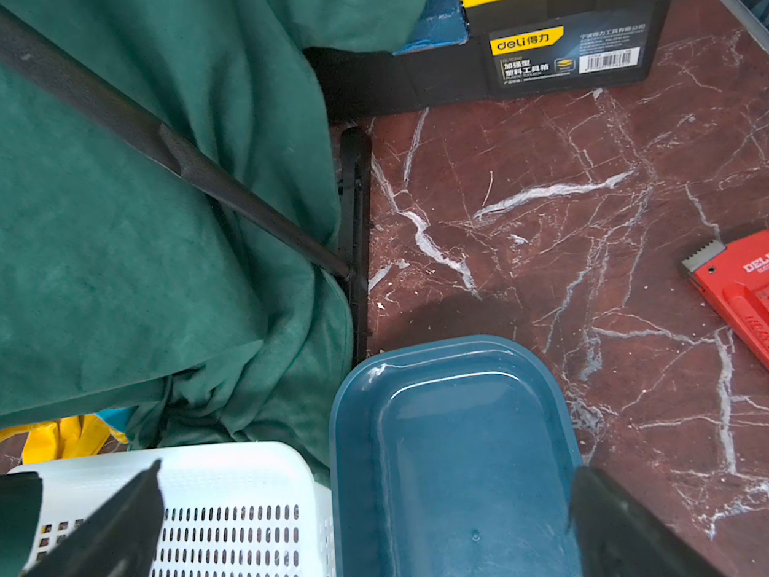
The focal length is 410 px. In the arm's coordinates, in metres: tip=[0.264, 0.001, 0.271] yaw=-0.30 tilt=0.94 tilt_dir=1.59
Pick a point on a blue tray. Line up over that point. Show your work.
Blue tray: pixel (455, 455)
Where the gripper would land: (502, 463)
Gap right in the image ≈ -0.035 m
Gap up in the image ≈ 0.004 m
Image right, in the arm's axes = (cos(yaw), sin(yaw)) = (cos(-0.30), sin(-0.30)) = (0.955, -0.296)
Image up, in the arm's axes = (-sin(yaw), cos(yaw)) = (0.296, 0.955)
Move = gap right * image right + gap up * image up = -0.035 * (0.955, -0.296) + 0.004 * (0.296, 0.955) = (-0.032, 0.014) m
Goal = tip + move = (0.264, 0.001) + (-0.032, 0.014) = (0.232, 0.015) m
Distance to move = sqrt((-0.032)^2 + 0.014^2) = 0.035 m
Lined up before the move (within 0.02 m)? 0.035 >= 0.02, so no
